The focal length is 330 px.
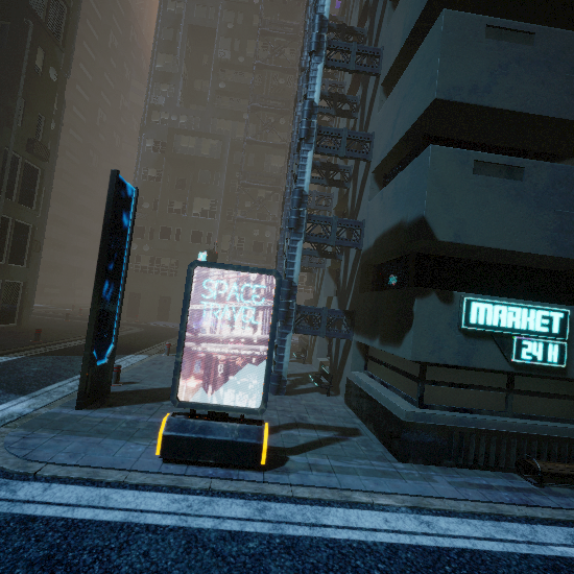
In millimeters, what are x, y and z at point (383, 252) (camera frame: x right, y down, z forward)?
(2584, -937, 9062)

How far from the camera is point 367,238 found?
1060 cm

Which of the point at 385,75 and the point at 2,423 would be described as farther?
the point at 385,75

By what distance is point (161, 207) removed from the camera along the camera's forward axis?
33.6 m

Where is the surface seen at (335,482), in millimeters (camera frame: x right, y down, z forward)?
(791, 3227, 5503)

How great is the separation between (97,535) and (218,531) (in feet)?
4.46

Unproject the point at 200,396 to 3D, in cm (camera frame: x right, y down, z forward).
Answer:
(-246, 310, 939)

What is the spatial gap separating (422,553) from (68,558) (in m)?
4.02

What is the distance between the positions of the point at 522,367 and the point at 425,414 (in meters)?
2.27

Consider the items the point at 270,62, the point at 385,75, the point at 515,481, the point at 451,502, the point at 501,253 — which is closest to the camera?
the point at 451,502

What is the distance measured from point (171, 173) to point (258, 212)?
33.8 feet

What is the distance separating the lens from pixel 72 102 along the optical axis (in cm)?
4292

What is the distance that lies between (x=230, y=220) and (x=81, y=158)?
1174 inches

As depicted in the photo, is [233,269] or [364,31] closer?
[233,269]

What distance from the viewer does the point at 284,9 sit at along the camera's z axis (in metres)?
35.9

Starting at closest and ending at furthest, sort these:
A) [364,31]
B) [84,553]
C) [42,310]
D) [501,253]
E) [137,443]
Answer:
[84,553] → [137,443] → [501,253] → [364,31] → [42,310]

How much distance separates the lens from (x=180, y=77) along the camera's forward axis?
34487 millimetres

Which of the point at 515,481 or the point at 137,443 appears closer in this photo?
the point at 137,443

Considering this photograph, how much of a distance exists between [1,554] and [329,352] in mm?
14210

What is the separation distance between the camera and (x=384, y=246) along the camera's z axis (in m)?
9.03

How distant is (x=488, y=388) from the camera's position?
283 inches

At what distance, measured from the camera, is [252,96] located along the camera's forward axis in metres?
34.0

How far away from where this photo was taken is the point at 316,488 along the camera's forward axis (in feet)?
17.3
